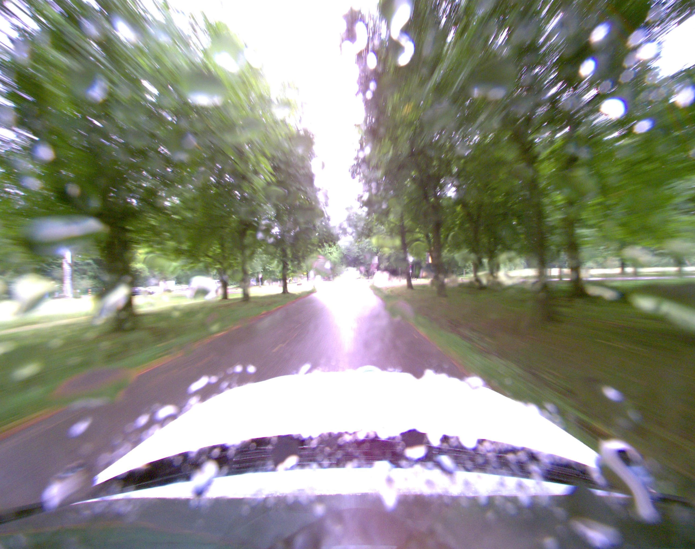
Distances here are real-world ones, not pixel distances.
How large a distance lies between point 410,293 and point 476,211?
919 cm

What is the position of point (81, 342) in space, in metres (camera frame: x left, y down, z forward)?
(7.38, 1.86, 7.07)

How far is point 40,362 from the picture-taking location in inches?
215

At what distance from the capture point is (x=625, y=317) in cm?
786

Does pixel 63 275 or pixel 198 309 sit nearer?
pixel 198 309

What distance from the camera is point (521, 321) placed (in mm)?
7980

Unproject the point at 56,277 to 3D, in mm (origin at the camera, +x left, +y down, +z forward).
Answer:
(74098, 1044, 65133)

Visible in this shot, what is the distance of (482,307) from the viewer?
11020 mm

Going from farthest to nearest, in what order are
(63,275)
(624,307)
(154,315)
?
(63,275) → (154,315) → (624,307)

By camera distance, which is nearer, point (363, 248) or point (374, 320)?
point (374, 320)

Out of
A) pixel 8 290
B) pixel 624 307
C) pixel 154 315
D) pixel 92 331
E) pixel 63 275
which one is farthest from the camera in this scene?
pixel 63 275

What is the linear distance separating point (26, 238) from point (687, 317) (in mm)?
26228

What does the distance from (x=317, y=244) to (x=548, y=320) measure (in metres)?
24.2

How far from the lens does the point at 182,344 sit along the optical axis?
633 cm

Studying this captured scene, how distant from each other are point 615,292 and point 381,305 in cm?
1001

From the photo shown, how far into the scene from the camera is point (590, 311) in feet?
30.2

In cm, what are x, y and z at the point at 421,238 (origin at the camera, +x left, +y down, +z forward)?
(-1024, -498, 3841)

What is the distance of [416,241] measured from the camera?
37342mm

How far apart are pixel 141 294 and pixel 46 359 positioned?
51691 mm

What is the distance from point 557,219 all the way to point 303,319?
14.4m

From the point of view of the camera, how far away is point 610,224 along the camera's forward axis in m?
13.2

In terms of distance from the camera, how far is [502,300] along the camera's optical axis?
1299cm
